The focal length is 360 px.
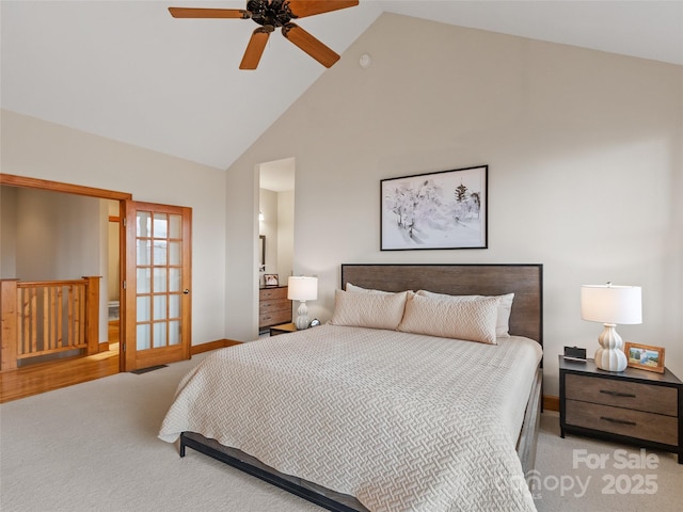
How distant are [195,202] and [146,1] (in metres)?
2.47

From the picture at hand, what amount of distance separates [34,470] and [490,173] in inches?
160

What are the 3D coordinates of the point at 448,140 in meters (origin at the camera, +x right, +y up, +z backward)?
(1.08, 1.17, -3.59)

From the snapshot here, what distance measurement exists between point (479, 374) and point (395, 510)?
0.81 m

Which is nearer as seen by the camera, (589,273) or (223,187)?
(589,273)

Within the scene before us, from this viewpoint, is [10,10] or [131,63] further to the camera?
[131,63]

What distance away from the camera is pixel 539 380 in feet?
9.16

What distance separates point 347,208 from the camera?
423 cm

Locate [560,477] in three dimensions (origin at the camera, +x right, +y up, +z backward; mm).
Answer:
(1310, -1323, -2127)

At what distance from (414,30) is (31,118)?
396 centimetres

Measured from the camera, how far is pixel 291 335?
288 centimetres

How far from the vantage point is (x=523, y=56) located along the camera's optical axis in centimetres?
323

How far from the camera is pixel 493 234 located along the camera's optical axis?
132 inches

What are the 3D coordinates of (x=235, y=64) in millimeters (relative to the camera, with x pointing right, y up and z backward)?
(-1146, 2067, -3842)

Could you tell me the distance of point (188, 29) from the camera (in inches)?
130

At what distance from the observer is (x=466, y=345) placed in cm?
264

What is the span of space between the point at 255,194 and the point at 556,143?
12.1ft

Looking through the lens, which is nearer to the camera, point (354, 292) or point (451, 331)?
point (451, 331)

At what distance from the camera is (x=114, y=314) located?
814cm

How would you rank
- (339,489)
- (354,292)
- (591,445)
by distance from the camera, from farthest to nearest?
(354,292)
(591,445)
(339,489)

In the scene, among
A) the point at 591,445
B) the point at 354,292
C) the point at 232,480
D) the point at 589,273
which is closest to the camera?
the point at 232,480

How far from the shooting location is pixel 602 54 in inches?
115

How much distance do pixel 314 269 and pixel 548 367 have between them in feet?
8.79
